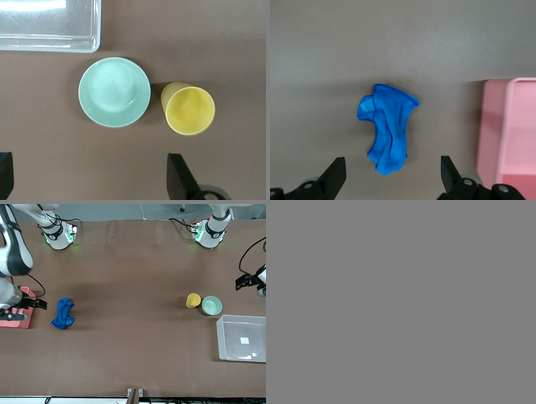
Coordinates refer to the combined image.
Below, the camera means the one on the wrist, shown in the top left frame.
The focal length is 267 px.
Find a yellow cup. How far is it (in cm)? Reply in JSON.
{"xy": [189, 108], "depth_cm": 46.6}
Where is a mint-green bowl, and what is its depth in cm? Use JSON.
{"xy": [114, 91], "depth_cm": 48.3}
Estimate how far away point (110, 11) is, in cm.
45.9
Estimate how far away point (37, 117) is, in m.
0.490
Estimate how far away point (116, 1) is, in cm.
45.6
